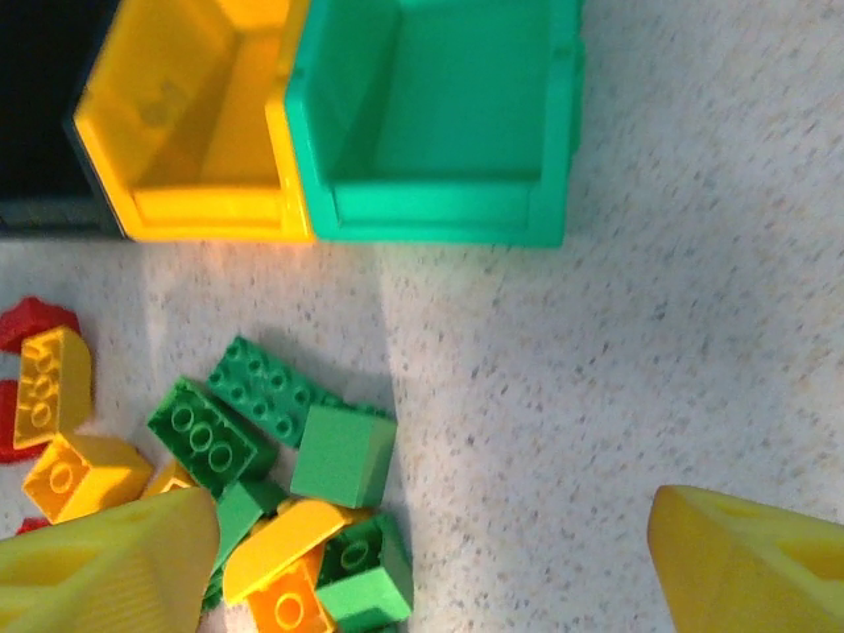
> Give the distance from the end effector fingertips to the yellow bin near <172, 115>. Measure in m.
0.305 m
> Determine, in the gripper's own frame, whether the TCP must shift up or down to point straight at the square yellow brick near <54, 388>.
down
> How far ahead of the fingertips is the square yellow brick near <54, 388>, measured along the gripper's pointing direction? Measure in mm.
174 mm
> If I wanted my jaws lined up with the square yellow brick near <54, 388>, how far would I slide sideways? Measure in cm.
21.2 cm to the left
